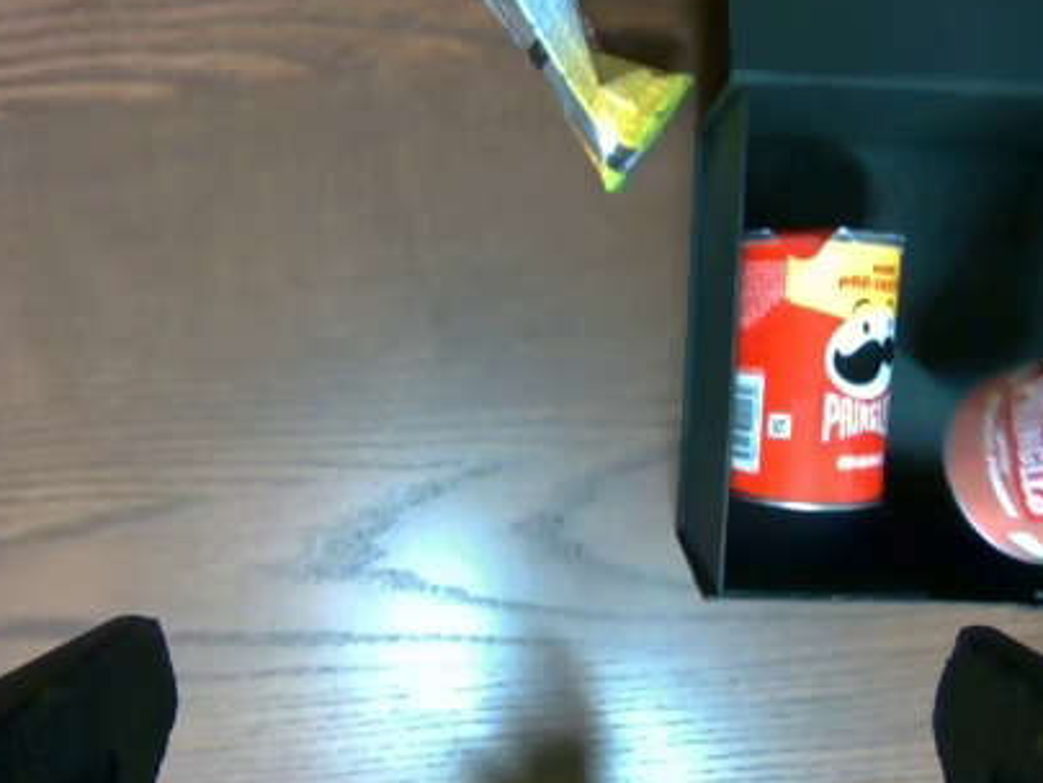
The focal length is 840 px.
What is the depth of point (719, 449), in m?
0.31
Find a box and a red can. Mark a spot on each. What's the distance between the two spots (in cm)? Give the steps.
Box: at (1021, 94), depth ≈ 28.0 cm
Red can: at (820, 274), depth ≈ 29.8 cm
Gap in the image plane ≈ 8.6 cm
Depth gap = 29.8 − 28.0 = 1.8 cm
Distance = √(gap in the image plane² + depth gap²) = √(8.6² + 1.8²) = 8.8 cm
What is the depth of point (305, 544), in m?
0.38
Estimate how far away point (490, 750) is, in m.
0.39
